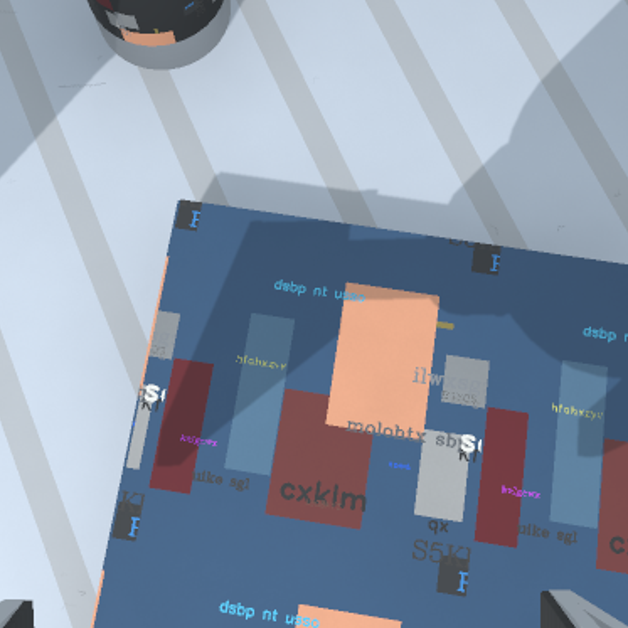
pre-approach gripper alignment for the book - 2.5 cm to the right, then 1.4 cm up.
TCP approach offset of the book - 5.7 cm.
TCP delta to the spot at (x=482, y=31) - 6.6 cm to the right, then 15.0 cm up, then 12.3 cm forward.
